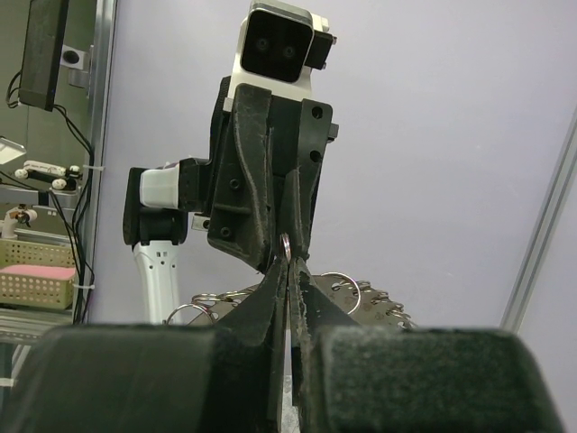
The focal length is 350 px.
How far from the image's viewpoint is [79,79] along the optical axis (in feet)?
2.20

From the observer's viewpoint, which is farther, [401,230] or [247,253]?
[401,230]

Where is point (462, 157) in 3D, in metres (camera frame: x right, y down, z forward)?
(0.383, -0.141, 0.784)

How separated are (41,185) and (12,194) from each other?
47.14 inches

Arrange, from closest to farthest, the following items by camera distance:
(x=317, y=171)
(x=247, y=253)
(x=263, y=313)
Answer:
(x=263, y=313)
(x=247, y=253)
(x=317, y=171)

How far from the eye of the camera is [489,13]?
0.72 meters

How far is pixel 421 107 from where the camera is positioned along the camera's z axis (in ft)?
2.47

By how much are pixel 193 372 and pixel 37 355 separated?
15 millimetres

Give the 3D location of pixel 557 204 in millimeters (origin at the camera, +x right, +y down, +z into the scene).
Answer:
(613, -38, 805)

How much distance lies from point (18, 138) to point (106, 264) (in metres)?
2.00

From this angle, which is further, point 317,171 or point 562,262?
point 562,262

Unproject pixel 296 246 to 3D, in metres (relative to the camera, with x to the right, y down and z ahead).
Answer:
(0.002, 0.012, 0.166)

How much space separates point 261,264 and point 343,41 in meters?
0.68

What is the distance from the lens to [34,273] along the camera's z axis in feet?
2.73

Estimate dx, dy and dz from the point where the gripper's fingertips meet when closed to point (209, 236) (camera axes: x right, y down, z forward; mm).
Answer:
(-49, -9, 64)

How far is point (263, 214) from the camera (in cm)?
17.0

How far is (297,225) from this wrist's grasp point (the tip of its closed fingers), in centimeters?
2.8

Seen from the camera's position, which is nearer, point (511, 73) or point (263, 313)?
point (263, 313)

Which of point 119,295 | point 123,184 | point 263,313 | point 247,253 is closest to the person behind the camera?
point 263,313

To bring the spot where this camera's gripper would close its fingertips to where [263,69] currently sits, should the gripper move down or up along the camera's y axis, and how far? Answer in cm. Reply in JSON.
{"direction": "up", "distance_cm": 12.1}

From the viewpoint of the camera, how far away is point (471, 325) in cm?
88.0

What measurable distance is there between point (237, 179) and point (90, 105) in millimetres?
627

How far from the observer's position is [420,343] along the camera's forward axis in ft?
0.11

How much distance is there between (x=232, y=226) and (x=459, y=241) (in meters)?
0.75

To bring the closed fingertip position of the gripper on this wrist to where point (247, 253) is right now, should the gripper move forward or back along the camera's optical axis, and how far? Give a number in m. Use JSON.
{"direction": "forward", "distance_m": 0.031}

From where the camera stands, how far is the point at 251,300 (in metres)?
0.10

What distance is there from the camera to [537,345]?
2.632 ft
